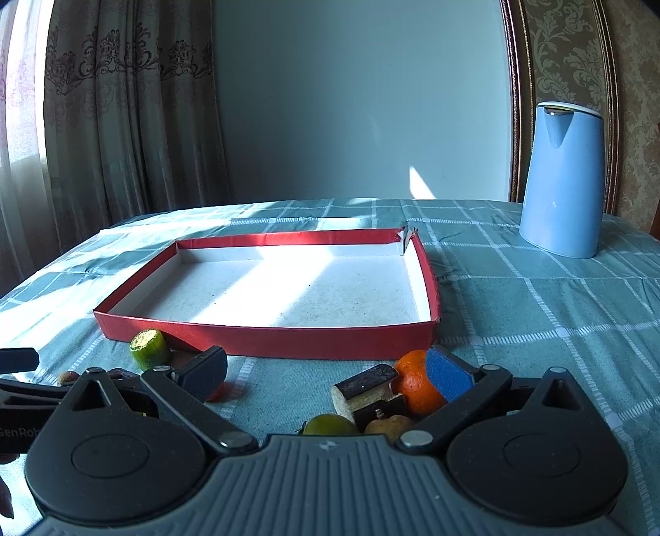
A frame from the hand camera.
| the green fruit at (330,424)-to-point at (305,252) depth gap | 25.0 centimeters |
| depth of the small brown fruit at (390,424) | 14.7 centimeters |
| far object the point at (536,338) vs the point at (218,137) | the point at (218,137) |
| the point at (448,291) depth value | 30.4 centimeters |
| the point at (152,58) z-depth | 81.1 centimeters |
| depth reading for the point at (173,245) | 40.0 centimeters |
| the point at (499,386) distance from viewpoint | 7.4 centimeters |
